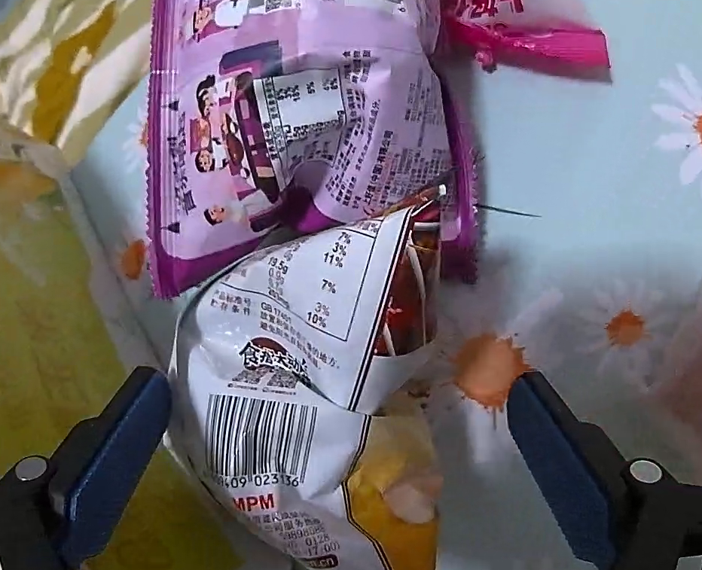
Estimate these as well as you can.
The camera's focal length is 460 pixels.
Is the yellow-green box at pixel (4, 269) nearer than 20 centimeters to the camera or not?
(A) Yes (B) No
(A) Yes
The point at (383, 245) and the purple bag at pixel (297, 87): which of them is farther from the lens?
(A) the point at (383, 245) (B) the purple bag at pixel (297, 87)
(B) the purple bag at pixel (297, 87)
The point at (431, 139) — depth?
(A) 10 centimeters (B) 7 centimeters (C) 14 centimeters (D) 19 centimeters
(C) 14 centimeters
